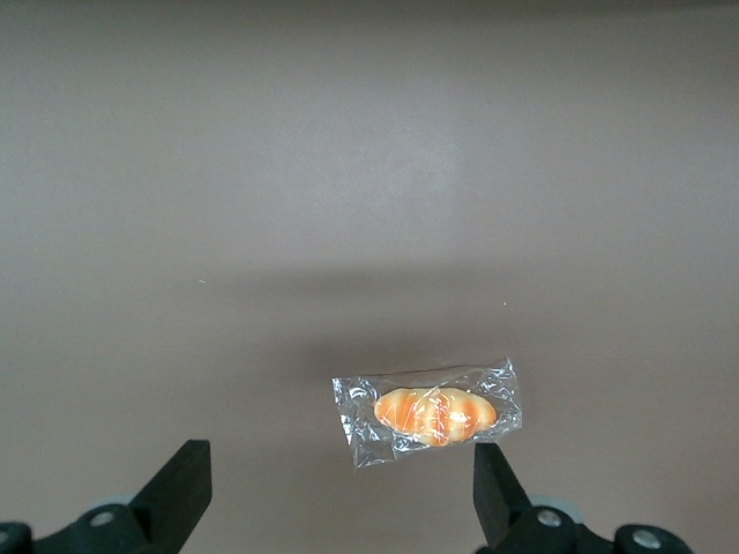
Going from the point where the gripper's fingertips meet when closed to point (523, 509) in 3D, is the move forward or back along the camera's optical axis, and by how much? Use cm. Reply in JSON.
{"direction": "back", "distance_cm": 5.3}

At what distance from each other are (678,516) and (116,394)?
0.673 m

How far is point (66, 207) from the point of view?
476mm

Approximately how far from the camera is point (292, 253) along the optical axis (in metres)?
0.484

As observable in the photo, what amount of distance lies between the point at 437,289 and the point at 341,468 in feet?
0.774

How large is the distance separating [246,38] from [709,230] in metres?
0.530

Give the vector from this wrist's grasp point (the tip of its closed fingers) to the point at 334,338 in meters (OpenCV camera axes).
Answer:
(-0.031, 0.009, 0.334)

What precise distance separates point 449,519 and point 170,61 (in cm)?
59.4

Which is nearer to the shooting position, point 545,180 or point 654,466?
point 545,180

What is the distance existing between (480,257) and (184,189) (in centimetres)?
32.6

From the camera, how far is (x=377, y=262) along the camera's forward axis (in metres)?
0.486

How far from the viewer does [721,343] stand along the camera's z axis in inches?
19.73

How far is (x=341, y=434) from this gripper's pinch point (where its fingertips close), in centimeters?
37.0

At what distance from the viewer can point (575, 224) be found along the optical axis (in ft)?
1.578

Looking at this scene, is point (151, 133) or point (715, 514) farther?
point (715, 514)

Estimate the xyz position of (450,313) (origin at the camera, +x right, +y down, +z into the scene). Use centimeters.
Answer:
(8.6, 3.3, 49.4)

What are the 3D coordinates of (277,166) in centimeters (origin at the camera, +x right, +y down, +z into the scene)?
(-10.0, -12.3, 47.1)

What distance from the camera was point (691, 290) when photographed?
49.2cm

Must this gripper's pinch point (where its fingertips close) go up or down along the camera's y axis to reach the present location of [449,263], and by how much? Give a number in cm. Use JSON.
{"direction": "up", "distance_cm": 7.4}

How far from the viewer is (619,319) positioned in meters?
0.496

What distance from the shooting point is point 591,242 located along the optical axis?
0.484 meters

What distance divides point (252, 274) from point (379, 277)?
138 millimetres

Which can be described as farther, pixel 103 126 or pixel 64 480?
pixel 64 480

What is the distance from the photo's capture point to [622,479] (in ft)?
1.716

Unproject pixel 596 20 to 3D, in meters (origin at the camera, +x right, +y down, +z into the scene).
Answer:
(0.226, -0.267, 0.450)
